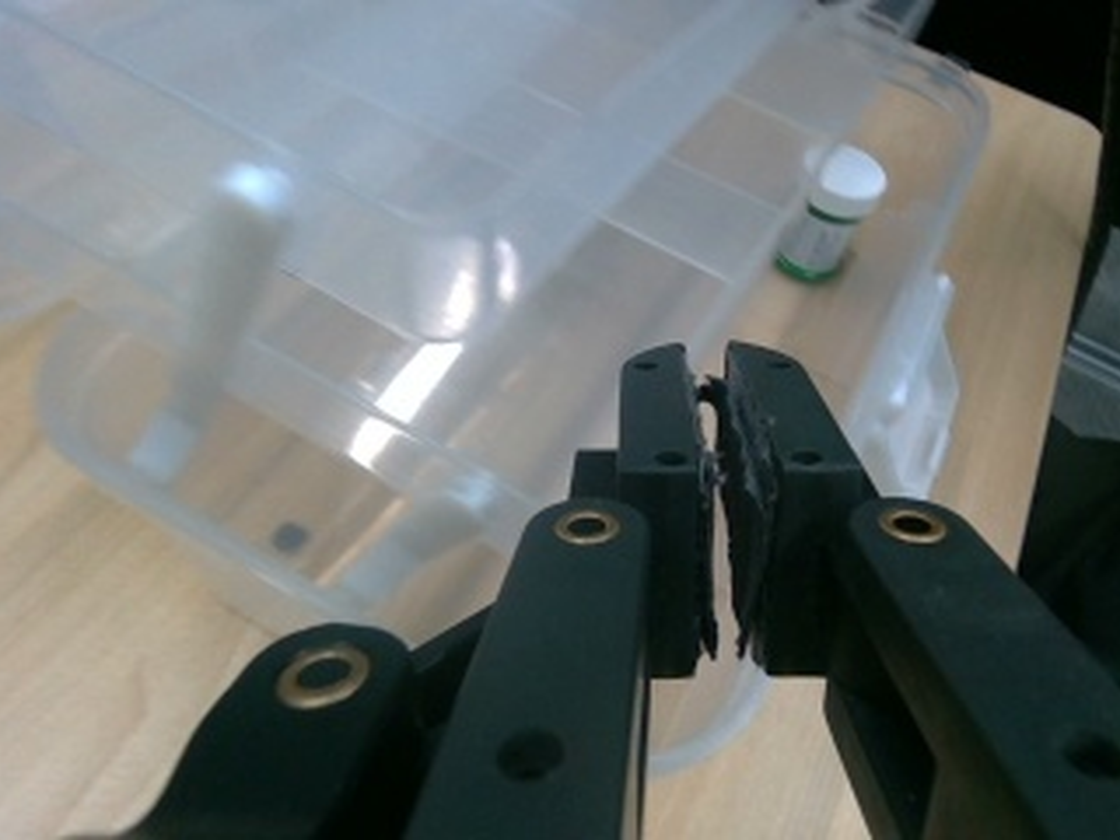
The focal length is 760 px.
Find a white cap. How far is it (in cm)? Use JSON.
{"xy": [848, 187], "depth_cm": 34.2}
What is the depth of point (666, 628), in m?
0.09
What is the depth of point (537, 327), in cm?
34.1
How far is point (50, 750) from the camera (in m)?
0.22
